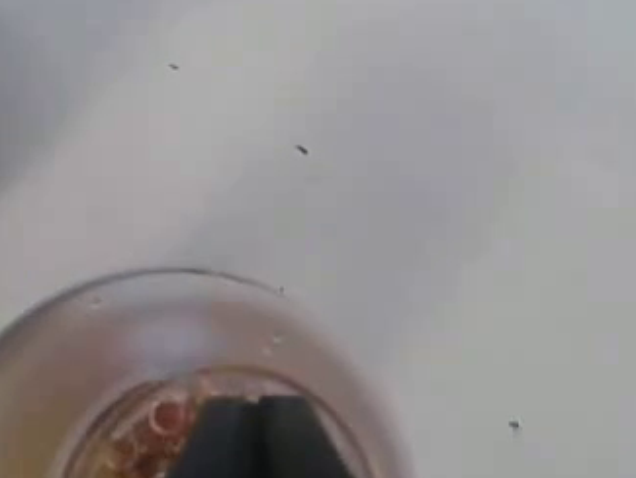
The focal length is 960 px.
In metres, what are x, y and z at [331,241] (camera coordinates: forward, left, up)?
(0.337, -0.005, -0.001)

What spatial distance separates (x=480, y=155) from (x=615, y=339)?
80mm

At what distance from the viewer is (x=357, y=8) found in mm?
362

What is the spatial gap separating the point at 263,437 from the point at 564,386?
25.7cm

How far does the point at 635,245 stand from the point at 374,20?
0.412 ft

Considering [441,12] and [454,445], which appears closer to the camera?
[454,445]

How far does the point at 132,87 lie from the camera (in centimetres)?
33.4

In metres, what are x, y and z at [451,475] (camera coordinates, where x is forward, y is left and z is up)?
(0.327, -0.043, -0.077)

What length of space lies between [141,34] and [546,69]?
0.504 ft

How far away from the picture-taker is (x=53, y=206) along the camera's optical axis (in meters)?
0.318

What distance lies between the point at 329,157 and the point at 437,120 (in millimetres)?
44

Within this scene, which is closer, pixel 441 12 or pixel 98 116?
pixel 98 116

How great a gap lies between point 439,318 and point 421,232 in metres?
0.031

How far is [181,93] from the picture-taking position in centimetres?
33.8

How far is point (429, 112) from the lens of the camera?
1.173 feet

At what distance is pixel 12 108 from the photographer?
323mm

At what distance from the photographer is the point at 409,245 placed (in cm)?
34.3

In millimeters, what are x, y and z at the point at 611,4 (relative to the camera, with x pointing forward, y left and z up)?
(387, -114, 92)

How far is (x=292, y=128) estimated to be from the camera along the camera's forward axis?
34.4cm

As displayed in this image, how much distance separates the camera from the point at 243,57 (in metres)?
0.346
